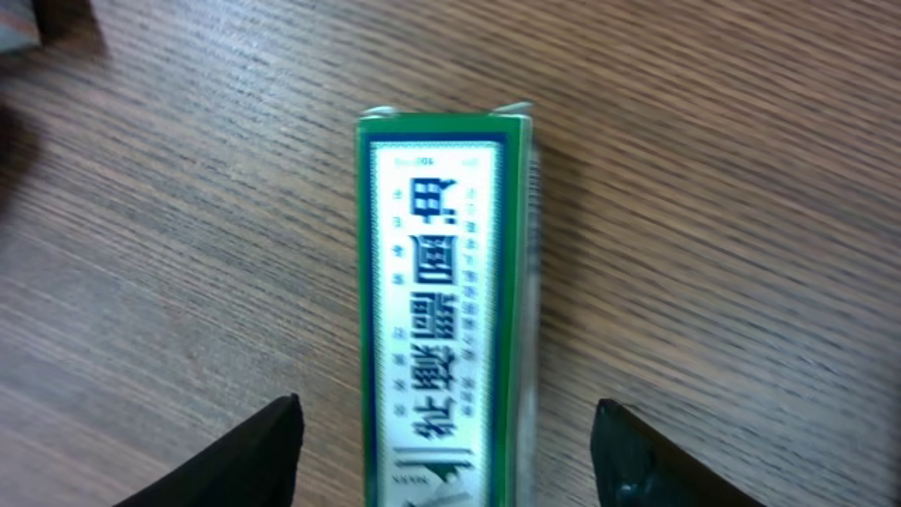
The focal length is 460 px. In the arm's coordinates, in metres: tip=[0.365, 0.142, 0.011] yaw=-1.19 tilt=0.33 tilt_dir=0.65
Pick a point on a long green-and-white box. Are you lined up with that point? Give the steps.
Long green-and-white box: at (449, 310)
Going straight down, the gripper lands at: (445, 420)
Offset right in the image ≈ 0.001 m
Offset up in the image ≈ 0.025 m
Image right, in the arm's axes = (cos(yaw), sin(yaw)) = (cos(-1.19), sin(-1.19)) = (0.372, -0.928)
Image up, in the arm's axes = (-sin(yaw), cos(yaw)) = (0.928, 0.372)
Move = offset right * image right + offset up * image up = 0.001 * (0.372, -0.928) + 0.025 * (0.928, 0.372) = (0.024, 0.008) m
Goal = tip + move = (0.365, 0.142) + (0.024, 0.008) = (0.389, 0.150) m
Length of the move = sqrt(0.024^2 + 0.008^2) = 0.025 m
Lined up (within 0.02 m)? 0.025 >= 0.02, so no
